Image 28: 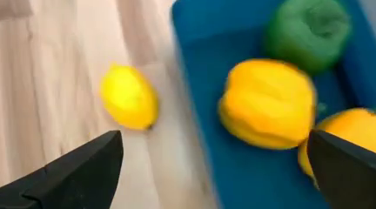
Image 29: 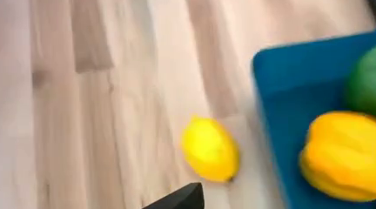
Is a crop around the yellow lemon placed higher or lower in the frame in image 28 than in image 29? higher
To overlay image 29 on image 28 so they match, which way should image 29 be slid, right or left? left
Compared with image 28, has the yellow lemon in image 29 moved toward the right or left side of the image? right
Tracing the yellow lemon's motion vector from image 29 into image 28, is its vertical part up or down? up
